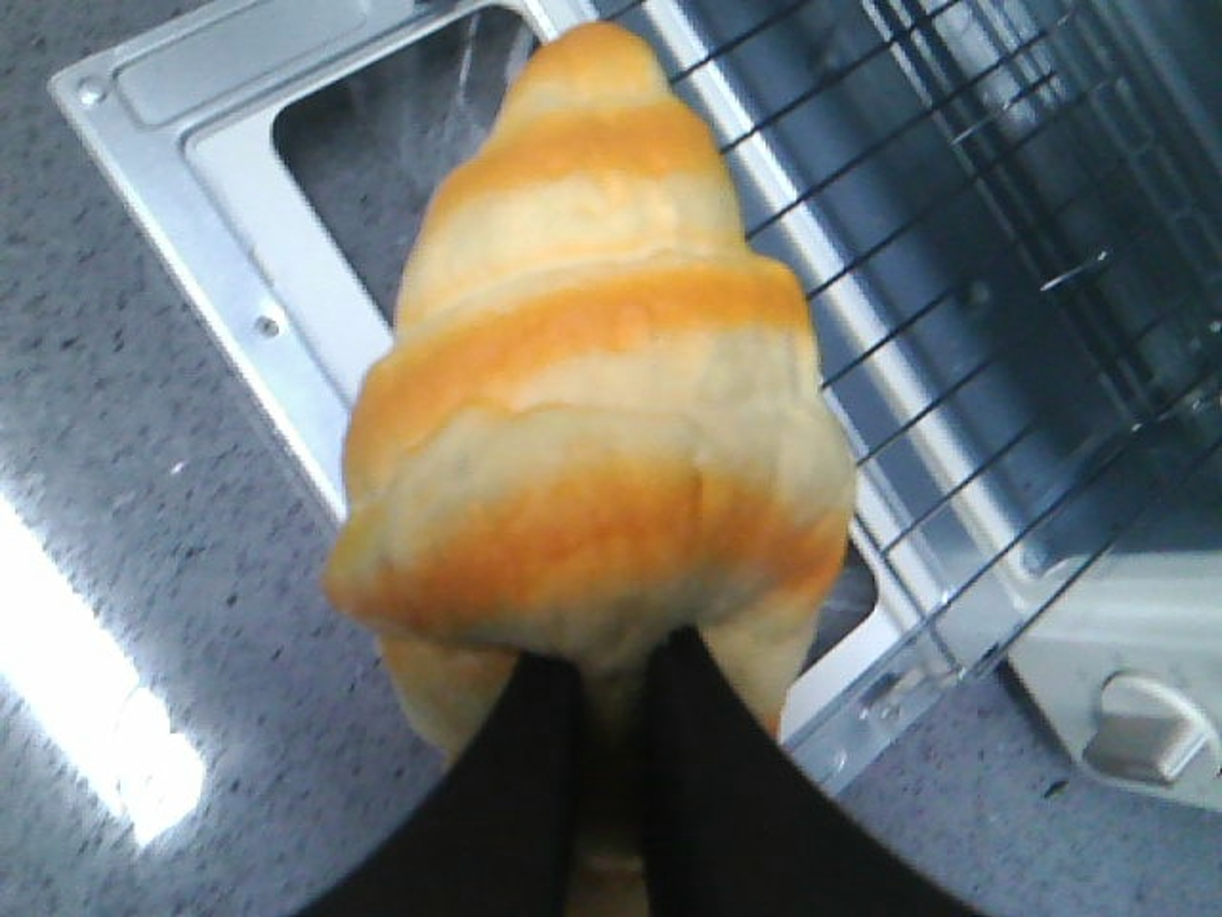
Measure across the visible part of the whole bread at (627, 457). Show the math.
Real size: about 6.6 cm
Edges: (381, 361), (845, 542)
Size in the image = sqrt((845 - 381)^2 + (542 - 361)^2) = 498 px
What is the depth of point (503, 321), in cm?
11.5
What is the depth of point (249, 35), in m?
0.265
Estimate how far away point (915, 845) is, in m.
0.332
